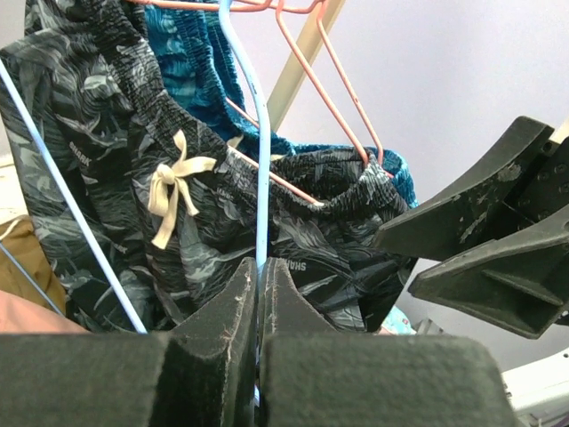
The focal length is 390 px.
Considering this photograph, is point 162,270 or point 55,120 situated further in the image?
point 162,270

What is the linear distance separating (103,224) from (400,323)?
62.8cm

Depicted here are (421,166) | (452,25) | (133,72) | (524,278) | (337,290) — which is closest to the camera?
(524,278)

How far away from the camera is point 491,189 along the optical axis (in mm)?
230

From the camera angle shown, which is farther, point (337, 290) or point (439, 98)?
point (439, 98)

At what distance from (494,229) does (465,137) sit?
47.8 cm

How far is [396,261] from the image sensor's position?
32.9 cm

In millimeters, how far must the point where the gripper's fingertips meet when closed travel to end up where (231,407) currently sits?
94

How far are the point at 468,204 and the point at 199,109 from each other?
0.919 feet

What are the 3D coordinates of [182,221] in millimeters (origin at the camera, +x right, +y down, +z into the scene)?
(-91, 7, 345)

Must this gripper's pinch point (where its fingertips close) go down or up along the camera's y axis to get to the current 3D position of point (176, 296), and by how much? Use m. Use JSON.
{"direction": "down", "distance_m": 0.070}

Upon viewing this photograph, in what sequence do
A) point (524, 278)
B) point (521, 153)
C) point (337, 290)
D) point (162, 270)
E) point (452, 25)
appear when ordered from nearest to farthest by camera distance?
1. point (524, 278)
2. point (521, 153)
3. point (337, 290)
4. point (162, 270)
5. point (452, 25)

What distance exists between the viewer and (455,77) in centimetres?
63.7

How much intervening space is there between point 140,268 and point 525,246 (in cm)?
38.8

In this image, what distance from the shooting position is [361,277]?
34.7 cm

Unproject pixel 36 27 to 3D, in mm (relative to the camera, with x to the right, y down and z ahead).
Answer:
(-215, -162, 332)

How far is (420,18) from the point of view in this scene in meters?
0.631

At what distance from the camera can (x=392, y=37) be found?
66.3 cm

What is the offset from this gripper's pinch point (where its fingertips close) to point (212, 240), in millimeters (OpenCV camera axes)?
(-60, 5, 212)

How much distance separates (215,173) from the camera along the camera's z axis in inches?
12.74

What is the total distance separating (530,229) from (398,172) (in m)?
0.181

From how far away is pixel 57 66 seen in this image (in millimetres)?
331

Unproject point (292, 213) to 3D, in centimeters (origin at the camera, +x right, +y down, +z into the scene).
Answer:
(0.7, 0.0, 31.8)

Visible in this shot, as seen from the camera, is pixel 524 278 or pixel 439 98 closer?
pixel 524 278

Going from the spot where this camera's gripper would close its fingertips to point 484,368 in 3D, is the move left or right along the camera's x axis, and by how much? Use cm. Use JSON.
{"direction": "right", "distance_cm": 2.4}

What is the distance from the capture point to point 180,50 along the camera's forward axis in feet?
1.255

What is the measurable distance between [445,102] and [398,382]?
71.2 centimetres
